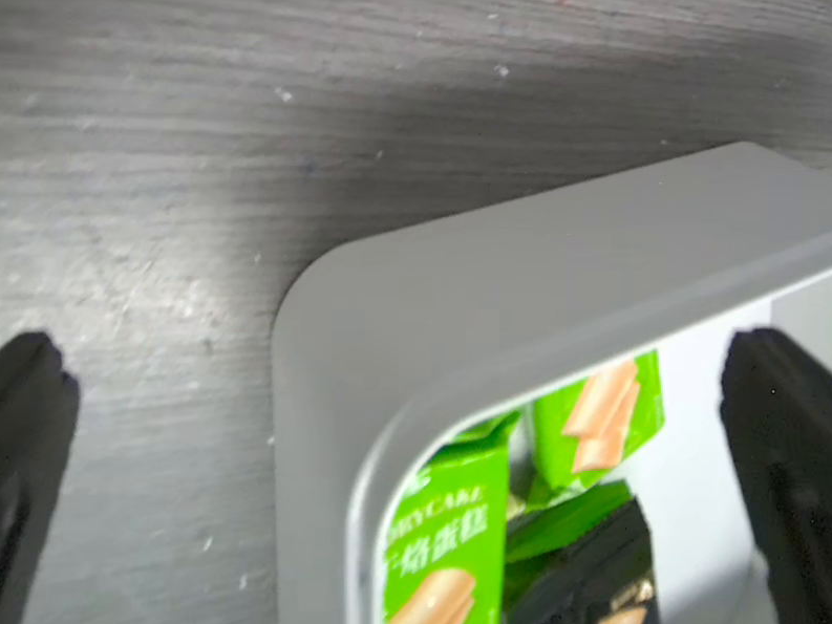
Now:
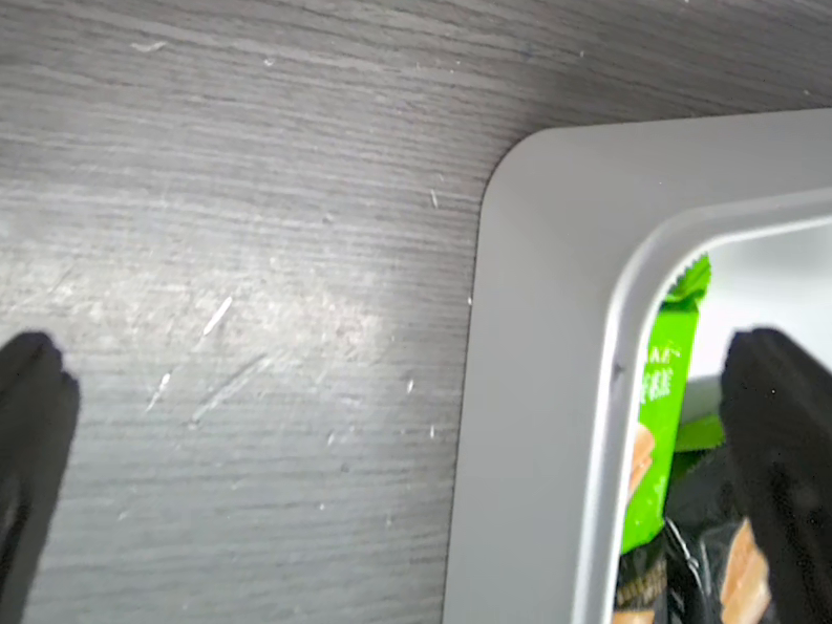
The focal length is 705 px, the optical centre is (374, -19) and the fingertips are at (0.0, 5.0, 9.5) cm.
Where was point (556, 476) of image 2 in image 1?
out of view
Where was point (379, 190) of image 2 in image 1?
[140, 350]
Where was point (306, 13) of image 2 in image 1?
[8, 178]
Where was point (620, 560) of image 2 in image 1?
out of view
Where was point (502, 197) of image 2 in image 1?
[290, 331]
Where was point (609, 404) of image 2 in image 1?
[357, 610]
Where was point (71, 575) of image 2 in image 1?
out of view
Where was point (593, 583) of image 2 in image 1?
out of view
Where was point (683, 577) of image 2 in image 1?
out of view
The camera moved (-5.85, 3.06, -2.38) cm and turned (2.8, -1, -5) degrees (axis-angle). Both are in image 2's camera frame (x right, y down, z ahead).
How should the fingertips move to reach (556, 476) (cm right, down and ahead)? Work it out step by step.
Match in image 1: out of view, so can't triangulate
Depth ≈ 15.4 cm
Right of the camera ≈ 4.0 cm
Down from the camera ≈ 10.2 cm
From the fingertips = (right, down, depth) − fingertips = (4.0, 10.2, 15.4) − (0.0, 5.0, 9.5) = (4.0, 5.2, 5.9) cm
Between the fingers? no
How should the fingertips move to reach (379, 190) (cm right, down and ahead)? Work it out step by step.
Match in image 1: (140, 350)
Lens distortion: small
Corrected for the turn = (140, 350) rotated by (-2.8, 1, 5) degrees = (114, 371)
Disparity in x = 114 − 379 = -265 px
Pixels from centre = 114 − 374 = -260 px
Depth = (focal length × move right − pixels from centre × move ahead) ÷ disparity = (705 × (-5.85) − (-260) × (-2.38)) ÷ (-265) = (-4124.25 − 618.8) ÷ (-265) = -4743.05 ÷ (-265) = 17.9 cm
Right of the camera ≈ 0.1 cm
Down from the camera ≈ 5.0 cm
From the fingertips = (right, down, depth) − fingertips = (0.1, 5.0, 17.9) − (0.0, 5.0, 9.5) = (0.1, 0.0, 8.4) cm
Between the fingers? no
